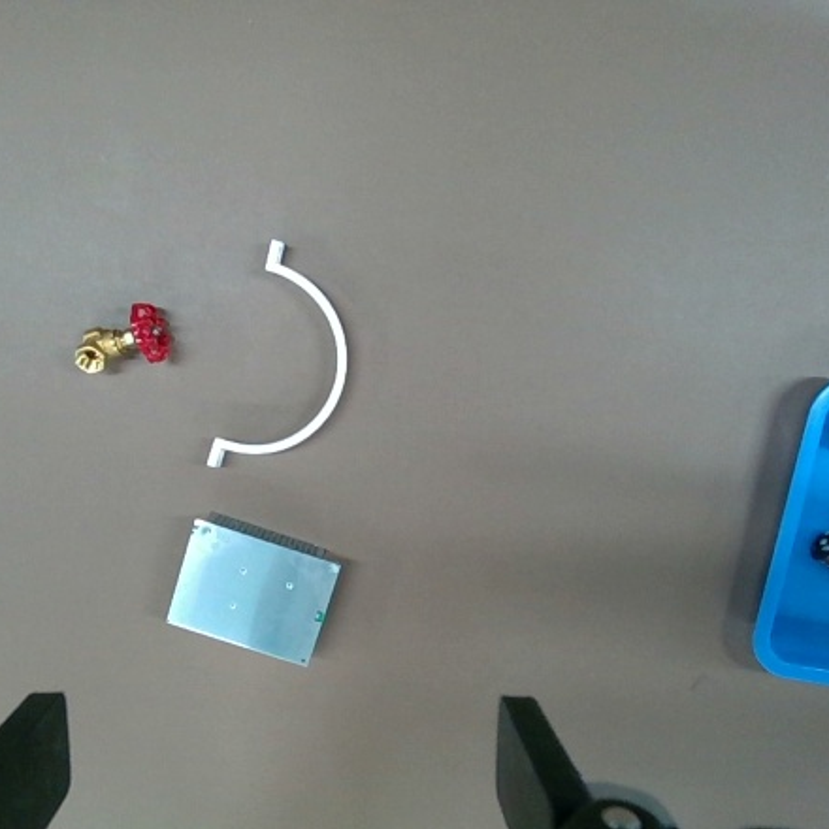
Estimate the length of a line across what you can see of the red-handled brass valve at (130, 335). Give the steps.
Real size: about 7.3 cm
Edges: (82, 343), (168, 330)
Size in pixels = sqrt((168 - 82)^2 + (343 - 330)^2) = 87 px
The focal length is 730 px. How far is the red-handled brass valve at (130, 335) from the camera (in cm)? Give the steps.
Depth = focal length * real size / size in pixels = 730 * 7.3 / 87 = 61.3 cm
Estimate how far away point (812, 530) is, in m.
0.631
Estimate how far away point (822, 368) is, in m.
0.616
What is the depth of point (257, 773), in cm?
69.4
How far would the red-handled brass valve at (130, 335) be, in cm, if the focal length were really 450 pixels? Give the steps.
Depth = focal length * real size / size in pixels = 450 * 7.3 / 87 = 37.8 cm
